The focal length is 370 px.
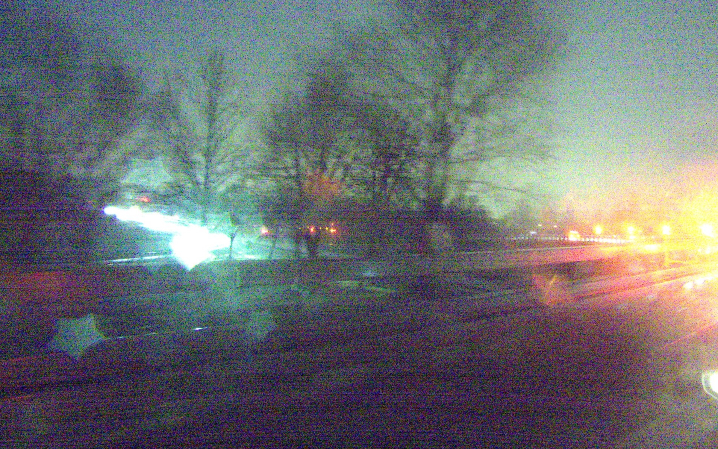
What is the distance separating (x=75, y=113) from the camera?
1146 cm

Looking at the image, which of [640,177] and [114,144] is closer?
[640,177]

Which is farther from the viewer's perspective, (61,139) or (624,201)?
(61,139)

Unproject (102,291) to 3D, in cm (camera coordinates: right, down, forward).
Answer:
(-1450, 364, 2103)

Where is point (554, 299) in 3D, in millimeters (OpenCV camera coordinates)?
(2298, 852, 4335)

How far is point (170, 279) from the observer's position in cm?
2716

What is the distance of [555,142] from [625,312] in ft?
31.5

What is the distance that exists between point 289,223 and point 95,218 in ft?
30.7

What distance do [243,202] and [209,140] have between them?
6.29m

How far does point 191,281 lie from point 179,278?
4016 mm

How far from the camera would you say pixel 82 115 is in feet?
43.6

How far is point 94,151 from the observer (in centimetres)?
1253

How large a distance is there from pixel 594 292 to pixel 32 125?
54.8 feet

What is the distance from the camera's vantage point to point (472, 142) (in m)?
11.4

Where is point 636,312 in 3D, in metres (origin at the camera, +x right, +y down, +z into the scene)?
(4.33, 1.32, 5.74)

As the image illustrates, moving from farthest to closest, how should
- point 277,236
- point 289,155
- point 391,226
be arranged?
point 277,236
point 391,226
point 289,155

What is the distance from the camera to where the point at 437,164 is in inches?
508

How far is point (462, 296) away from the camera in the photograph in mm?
7731

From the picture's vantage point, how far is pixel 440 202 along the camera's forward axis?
1281cm

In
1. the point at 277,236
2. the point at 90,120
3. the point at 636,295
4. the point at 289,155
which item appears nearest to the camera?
the point at 636,295

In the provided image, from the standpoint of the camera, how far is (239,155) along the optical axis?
2061 centimetres

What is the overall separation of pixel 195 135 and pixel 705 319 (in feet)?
81.8
